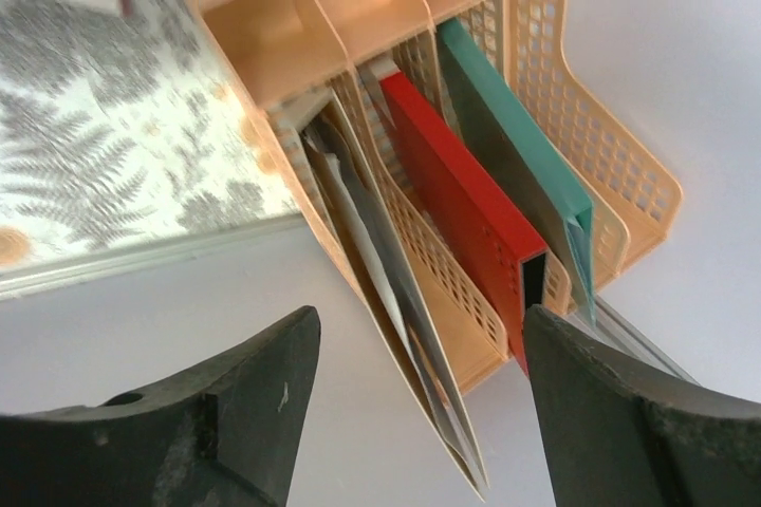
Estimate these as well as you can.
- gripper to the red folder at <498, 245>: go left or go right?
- right
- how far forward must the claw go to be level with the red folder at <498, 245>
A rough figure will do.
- approx. 0.10 meters
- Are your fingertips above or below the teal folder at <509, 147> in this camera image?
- below
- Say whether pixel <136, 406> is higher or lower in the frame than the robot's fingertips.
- lower
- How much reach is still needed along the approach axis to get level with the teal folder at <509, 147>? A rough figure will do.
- approx. 0.20 meters
